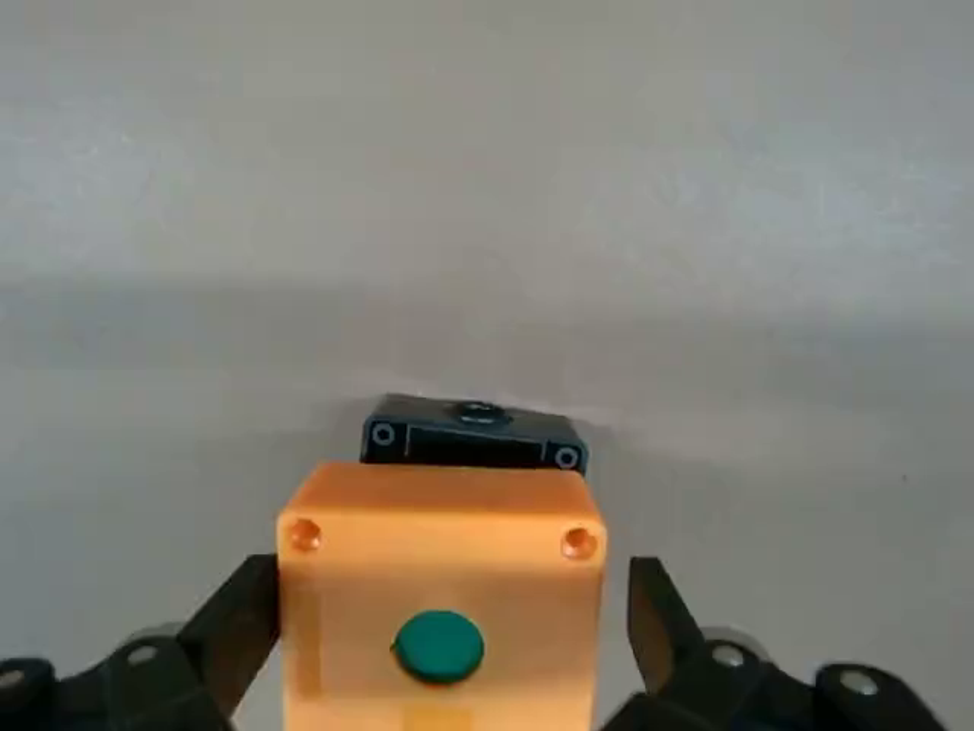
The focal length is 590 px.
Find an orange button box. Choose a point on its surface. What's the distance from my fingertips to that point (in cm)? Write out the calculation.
Where the fingertips would meet: pixel (458, 565), depth ≈ 15.6 cm
Orange button box: pixel (443, 600), depth ≈ 13.4 cm
Forward = object depth - fingertip depth = 13.4 - 15.6 = -2.2 cm
Right of the fingertips ≈ -0.2 cm
Down from the fingertips ≈ 0.1 cm
Total distance = √(forward² + right² + down²) = √((-2.2)² + (-0.2)² + 0.1²) = 2.2 cm
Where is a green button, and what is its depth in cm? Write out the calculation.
Position in the image: (440, 648)
Edges: (391, 646), (483, 646)
Size in the image = 483 - 391 = 92 px
Physical size ≈ 2.1 cm
Depth = focal length · physical size / size in the image = 590 · 2.1 / 92 = 13.5 cm
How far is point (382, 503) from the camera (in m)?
0.137
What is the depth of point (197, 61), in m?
0.192
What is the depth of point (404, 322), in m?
0.208
